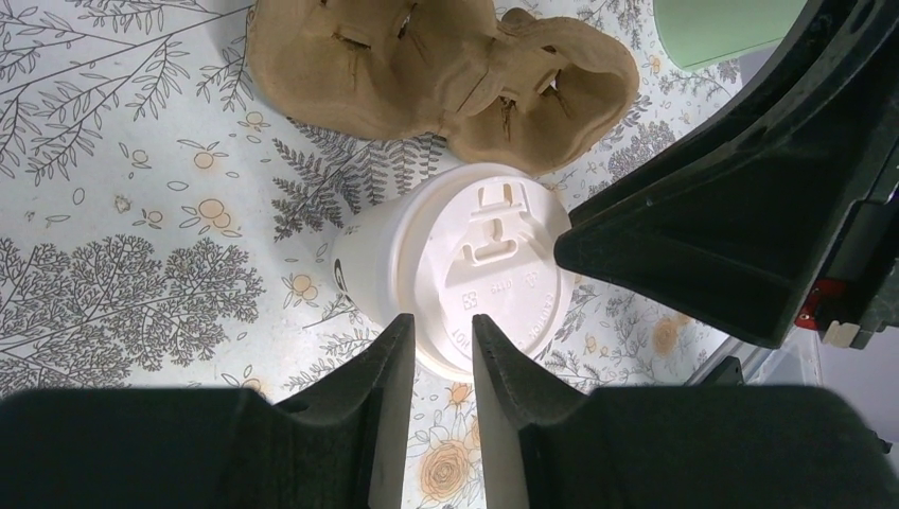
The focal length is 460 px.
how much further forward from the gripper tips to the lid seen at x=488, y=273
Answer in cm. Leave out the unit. 2.7
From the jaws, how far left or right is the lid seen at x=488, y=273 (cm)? right 1.6
